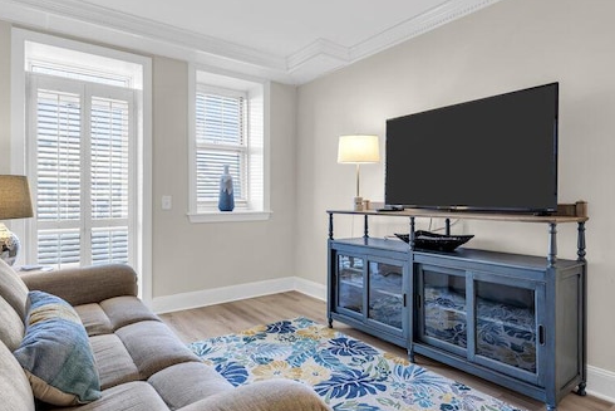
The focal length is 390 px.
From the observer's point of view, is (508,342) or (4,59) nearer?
(508,342)

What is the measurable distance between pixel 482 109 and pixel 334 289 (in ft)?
5.94

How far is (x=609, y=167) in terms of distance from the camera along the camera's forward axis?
2140 mm

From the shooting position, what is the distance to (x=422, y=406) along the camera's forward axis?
2.06 meters

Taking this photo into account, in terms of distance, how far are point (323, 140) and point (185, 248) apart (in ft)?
5.93

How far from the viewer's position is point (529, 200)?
2186 mm

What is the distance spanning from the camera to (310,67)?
13.0 feet

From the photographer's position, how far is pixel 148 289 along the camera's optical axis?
11.9ft

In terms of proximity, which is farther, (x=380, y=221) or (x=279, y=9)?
(x=380, y=221)

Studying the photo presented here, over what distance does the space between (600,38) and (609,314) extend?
5.09 feet

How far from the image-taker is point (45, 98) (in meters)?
3.23

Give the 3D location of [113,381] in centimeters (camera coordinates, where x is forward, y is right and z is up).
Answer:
(139, -68, -62)

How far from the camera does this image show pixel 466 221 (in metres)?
2.90

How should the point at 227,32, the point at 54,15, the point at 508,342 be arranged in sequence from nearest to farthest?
the point at 508,342 < the point at 54,15 < the point at 227,32

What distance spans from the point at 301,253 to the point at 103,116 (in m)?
2.44

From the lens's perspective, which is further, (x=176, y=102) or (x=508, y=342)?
(x=176, y=102)

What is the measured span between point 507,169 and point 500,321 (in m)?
0.88

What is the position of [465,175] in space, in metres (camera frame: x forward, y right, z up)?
(2.55, 1.04, 0.20)

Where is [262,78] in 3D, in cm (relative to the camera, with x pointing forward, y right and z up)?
(430, -49, 140)

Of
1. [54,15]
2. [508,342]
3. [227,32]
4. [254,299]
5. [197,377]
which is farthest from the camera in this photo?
[254,299]

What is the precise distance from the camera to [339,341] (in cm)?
298

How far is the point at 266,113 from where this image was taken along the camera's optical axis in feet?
14.3

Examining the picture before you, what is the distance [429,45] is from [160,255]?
3.00 metres
